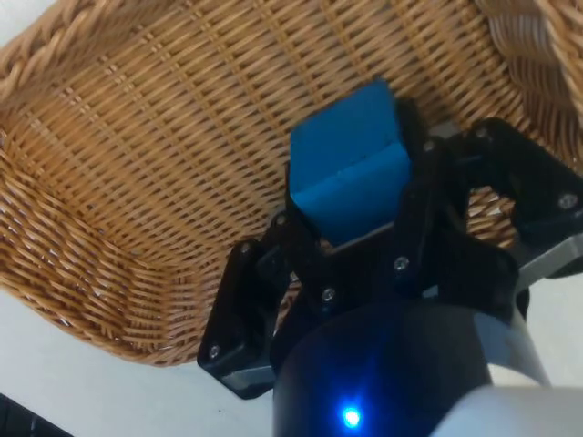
[request] Depth reading at point (194, 85)? Tell me briefly.
[reply] 0.261 m.
[request] What distance separates point (20, 87) from the camera? Tell me briefly.
[reply] Maybe 0.230 m.
[request] Point (50, 137) and point (552, 44): which is further from the camera? Tell me briefly.
[reply] Point (50, 137) is deeper.
[request] Camera-wise, point (211, 391) or point (54, 67), which is closer? Tell me briefly.
[reply] Point (54, 67) sits closer.
[request] Tell me how far into the scene point (466, 122) sits, measured from the camera. Tell me briefly.
[reply] It's 0.261 m away.
[request] What's the length of the vector from point (194, 85) to point (50, 137)? Tell me briefly.
[reply] roughly 0.085 m
